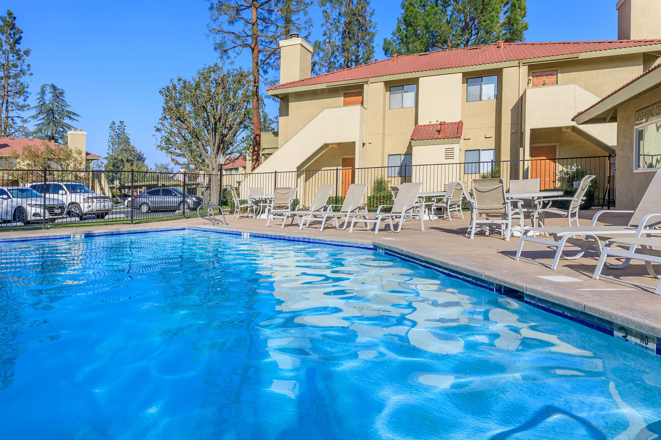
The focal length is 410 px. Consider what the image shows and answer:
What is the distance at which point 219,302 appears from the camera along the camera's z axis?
445 cm

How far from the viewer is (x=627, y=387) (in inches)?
97.4

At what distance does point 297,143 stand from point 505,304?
1491 cm

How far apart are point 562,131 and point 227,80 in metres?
17.4

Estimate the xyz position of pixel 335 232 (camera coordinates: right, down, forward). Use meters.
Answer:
(0.11, 0.29, 9.66)

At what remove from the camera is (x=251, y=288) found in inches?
198

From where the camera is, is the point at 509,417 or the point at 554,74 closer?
the point at 509,417

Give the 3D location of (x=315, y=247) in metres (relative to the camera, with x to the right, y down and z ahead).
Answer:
(-0.30, 0.55, 8.20)

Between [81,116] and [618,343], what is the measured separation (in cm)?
5795

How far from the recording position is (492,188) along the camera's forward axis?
7.36m

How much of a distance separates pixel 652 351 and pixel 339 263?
436cm

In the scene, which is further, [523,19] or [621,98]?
[523,19]

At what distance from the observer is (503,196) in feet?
24.2

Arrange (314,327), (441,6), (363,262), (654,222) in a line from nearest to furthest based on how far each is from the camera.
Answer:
1. (314,327)
2. (654,222)
3. (363,262)
4. (441,6)

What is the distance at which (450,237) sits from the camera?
314 inches

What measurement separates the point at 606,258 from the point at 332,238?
4.63m

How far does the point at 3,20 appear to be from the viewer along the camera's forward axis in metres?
38.9

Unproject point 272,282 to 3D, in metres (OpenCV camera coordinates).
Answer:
(-0.74, 0.80, 5.27)

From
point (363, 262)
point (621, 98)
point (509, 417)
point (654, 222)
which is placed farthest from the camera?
point (621, 98)

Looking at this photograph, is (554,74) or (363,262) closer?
(363,262)

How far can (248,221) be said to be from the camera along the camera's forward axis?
1341 cm

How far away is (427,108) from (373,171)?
3.53 m

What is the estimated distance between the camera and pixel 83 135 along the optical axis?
102 ft
